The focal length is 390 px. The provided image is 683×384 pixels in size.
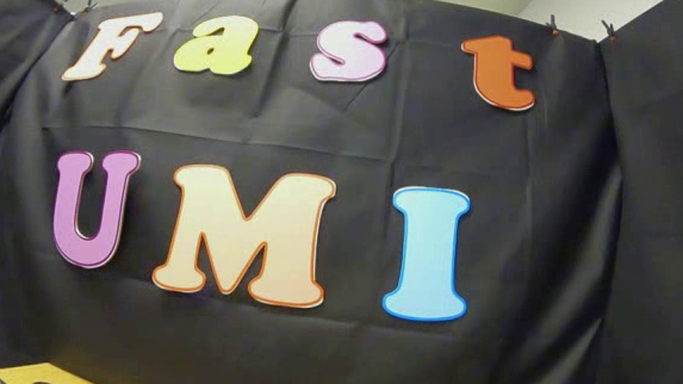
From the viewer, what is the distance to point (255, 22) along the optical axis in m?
0.972

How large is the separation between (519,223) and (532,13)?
77.36 inches

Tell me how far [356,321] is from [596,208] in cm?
66.2

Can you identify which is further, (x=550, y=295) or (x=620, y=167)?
(x=620, y=167)

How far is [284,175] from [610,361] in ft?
2.938

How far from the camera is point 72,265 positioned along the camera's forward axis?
2.438 ft

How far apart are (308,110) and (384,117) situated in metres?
0.180

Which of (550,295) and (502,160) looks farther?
(502,160)

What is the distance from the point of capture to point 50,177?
0.814 m

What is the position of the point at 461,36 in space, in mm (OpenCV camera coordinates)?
(330, -508, 946)

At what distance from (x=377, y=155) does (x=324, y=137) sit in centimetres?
12.8

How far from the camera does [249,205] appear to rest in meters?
0.793

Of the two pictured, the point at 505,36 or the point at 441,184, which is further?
the point at 505,36

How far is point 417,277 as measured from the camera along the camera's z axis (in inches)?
28.70

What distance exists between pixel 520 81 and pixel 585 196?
379 mm

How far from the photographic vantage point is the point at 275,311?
0.716 metres

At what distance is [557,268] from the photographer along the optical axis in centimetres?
73.2

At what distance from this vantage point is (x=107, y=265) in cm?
74.1

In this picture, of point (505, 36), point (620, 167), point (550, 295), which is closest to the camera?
point (550, 295)

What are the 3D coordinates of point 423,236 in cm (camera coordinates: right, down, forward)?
(17.0, 10.2, 76.0)

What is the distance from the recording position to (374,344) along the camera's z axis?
2.255ft

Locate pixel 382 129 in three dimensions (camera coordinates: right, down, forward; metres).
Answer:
(0.093, -0.166, 0.863)

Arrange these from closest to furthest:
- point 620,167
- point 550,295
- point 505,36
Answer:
point 550,295 → point 620,167 → point 505,36
